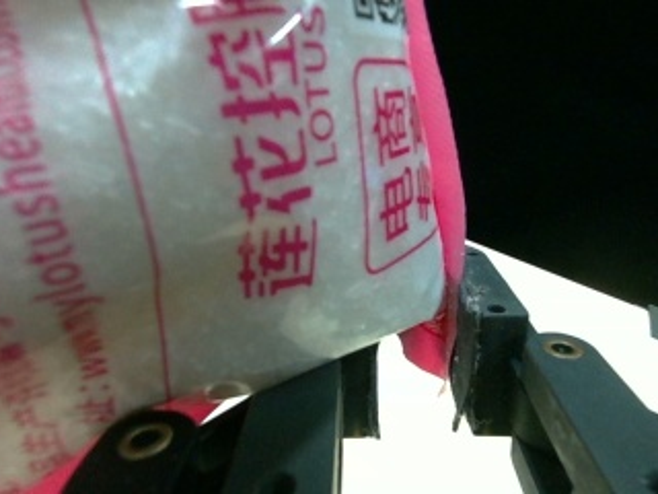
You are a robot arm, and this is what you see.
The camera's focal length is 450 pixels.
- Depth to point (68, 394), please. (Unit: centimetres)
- 5.7 cm
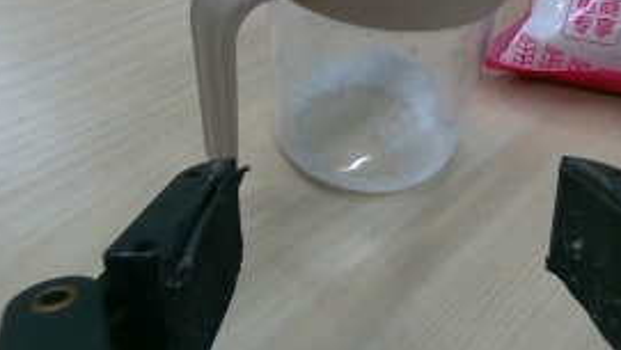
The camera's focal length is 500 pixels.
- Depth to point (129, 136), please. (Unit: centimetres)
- 21.1 cm
